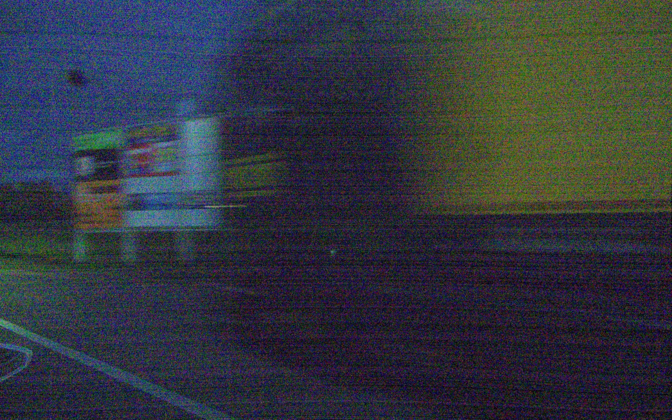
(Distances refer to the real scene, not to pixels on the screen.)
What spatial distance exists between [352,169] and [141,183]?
8.83 m

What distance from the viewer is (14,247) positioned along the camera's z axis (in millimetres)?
14462

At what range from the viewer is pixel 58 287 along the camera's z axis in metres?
7.62

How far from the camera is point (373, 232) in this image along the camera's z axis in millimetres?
2803

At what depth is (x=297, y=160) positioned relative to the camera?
126 inches

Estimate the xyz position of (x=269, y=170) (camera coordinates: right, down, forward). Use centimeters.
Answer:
(-66, -44, 340)

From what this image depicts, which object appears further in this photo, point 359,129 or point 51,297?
point 51,297

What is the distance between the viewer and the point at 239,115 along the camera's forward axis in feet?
12.1

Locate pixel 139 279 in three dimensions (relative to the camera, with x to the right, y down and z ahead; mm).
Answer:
(-4594, 1408, 8015)

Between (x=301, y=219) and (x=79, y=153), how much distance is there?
1040 centimetres

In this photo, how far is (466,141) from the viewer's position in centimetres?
238

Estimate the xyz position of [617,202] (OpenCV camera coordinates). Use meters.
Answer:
(1.55, -0.07, 1.89)

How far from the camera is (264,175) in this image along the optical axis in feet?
11.2

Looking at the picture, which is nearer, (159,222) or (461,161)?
(461,161)

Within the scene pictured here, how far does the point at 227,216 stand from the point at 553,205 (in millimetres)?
3075

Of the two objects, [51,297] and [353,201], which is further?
[51,297]

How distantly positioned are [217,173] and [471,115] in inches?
109

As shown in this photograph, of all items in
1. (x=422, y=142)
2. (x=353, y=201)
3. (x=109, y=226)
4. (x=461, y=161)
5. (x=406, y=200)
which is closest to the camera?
(x=461, y=161)

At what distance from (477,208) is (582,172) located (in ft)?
1.98

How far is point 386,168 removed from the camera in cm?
275

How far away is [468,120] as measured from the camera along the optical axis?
238 cm

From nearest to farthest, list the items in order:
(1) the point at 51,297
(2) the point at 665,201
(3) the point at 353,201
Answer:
(2) the point at 665,201, (3) the point at 353,201, (1) the point at 51,297

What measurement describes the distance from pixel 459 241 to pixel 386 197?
67 centimetres
